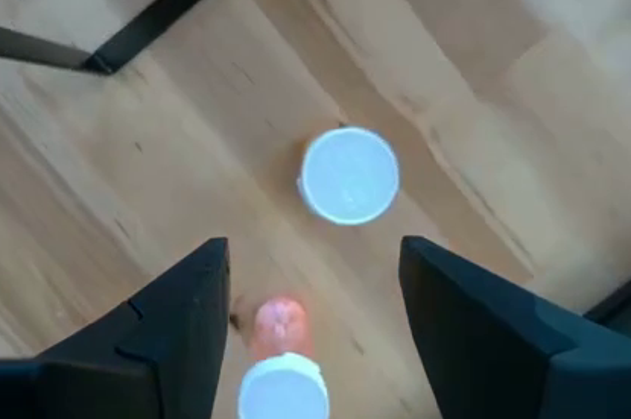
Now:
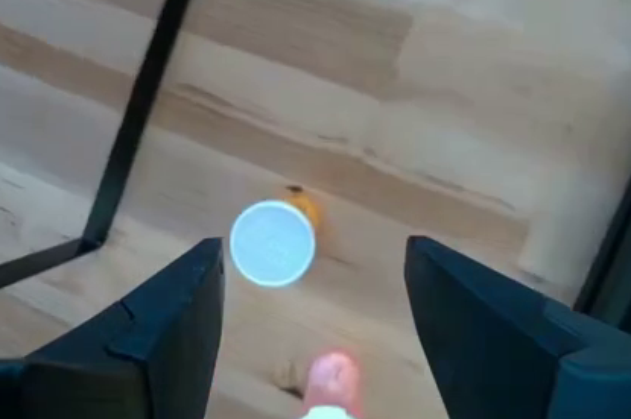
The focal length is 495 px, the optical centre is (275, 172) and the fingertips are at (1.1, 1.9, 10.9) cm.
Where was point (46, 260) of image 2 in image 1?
[38, 52]
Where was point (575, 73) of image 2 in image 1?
out of view
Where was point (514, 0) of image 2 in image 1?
out of view
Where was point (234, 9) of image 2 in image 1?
out of view
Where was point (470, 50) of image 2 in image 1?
[579, 96]
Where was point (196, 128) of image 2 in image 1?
[281, 11]
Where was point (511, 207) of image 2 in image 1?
[525, 251]
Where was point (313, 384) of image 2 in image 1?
[261, 326]
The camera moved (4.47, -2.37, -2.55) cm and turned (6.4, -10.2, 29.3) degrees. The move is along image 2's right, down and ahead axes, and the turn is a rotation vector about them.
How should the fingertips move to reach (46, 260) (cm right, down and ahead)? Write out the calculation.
Same point in image 1: (38, 52)
Lens distortion: small
Corrected for the turn = (38, 52) rotated by (-6.4, 10.2, -29.3) degrees = (125, 213)
Parallax in x = 125 - 46 = 79 px
Pixels from centre = 125 - 275 = -150 px
Depth = (focal length * move right - pixels from centre * move ahead) / parallax = (495 * 4.47 - (-150) * (-2.55)) / 79 = (2212.65 - 382.5) / 79 = 1830.15 / 79 = 23.2 cm
Right of the camera = (x - centre x) * depth / focal length = (46 - 275) * 23.2 / 495 = -10.7 cm
Down from the camera = (y - centre y) * depth / focal length = (260 - 172) * 23.2 / 495 = 4.1 cm
From the fingertips = (right, down, depth) - fingertips = (-10.7, 4.1, 23.2) - (1.1, 1.9, 10.9) = (-11.8, 2.2, 12.3) cm
If I closed now, would that point be between the fingertips? no
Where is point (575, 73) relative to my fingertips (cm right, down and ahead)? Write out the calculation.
Same point in image 1: out of view, so can't triangulate
Depth by eye ~ 19.4 cm
Right of the camera = (x - centre x) * depth / focal length = (575 - 275) * 19.4 / 495 = 11.8 cm
Down from the camera = (y - centre y) * depth / focal length = (73 - 172) * 19.4 / 495 = -3.9 cm
From the fingertips = (right, down, depth) - fingertips = (11.8, -3.9, 19.4) - (1.1, 1.9, 10.9) = (10.7, -5.8, 8.5) cm
If I closed now, would that point be between the fingertips? no
